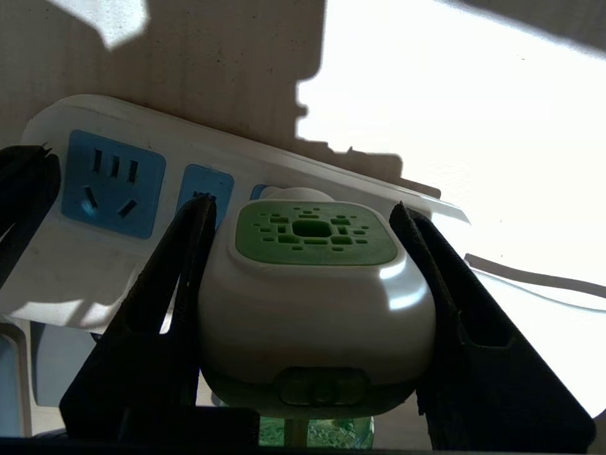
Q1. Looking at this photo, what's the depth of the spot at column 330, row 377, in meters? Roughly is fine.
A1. It's 0.07m away.

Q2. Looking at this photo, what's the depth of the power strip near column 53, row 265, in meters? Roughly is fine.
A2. It's 0.18m away.

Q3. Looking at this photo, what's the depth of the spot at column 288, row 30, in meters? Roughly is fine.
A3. It's 0.15m away.

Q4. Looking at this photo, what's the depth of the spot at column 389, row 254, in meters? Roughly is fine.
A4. It's 0.09m away.

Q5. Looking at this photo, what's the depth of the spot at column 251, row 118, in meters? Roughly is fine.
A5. It's 0.17m away.

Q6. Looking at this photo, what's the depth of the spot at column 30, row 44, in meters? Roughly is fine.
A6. It's 0.15m away.

